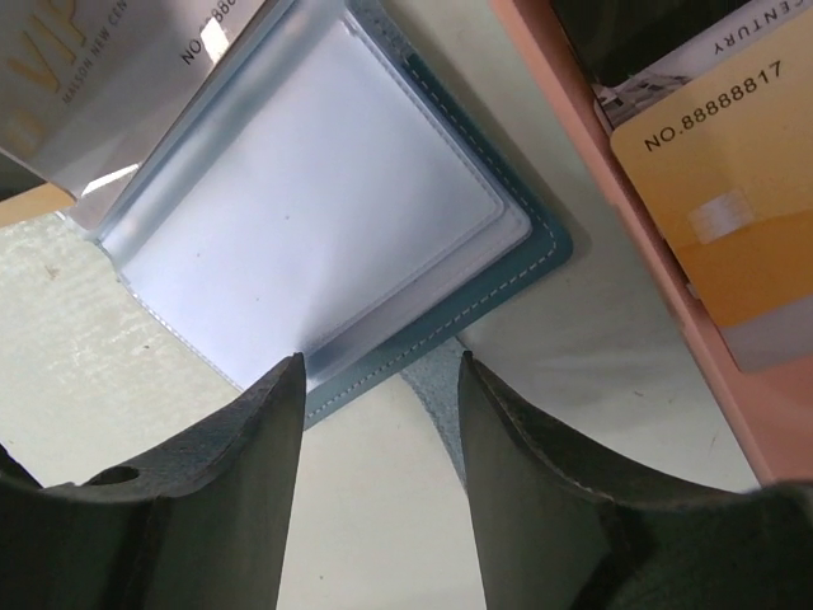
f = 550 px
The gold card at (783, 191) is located 9.9 cm from the end effector's fingertips.
